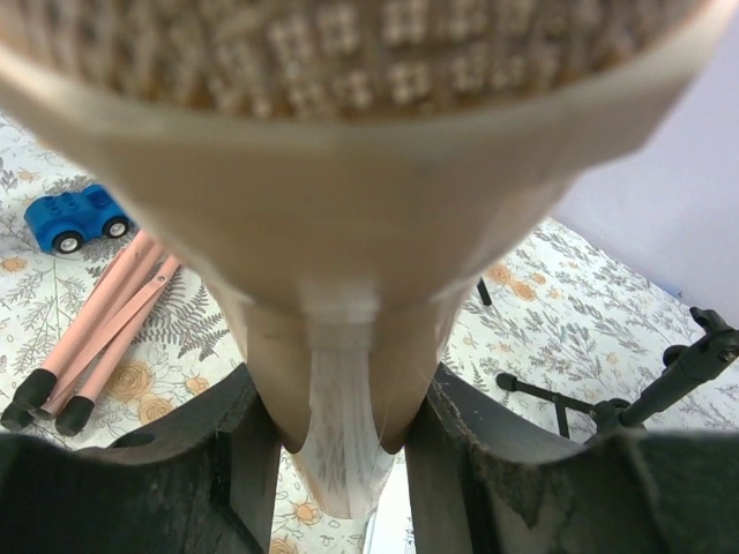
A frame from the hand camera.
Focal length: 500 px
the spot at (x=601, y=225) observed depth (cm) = 70.8
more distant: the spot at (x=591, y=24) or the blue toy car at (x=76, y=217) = blue toy car at (x=76, y=217)
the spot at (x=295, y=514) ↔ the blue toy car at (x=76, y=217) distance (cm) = 34.5
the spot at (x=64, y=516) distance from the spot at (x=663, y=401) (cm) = 39.6
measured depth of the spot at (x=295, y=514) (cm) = 36.8
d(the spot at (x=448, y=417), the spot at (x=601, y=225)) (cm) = 70.2
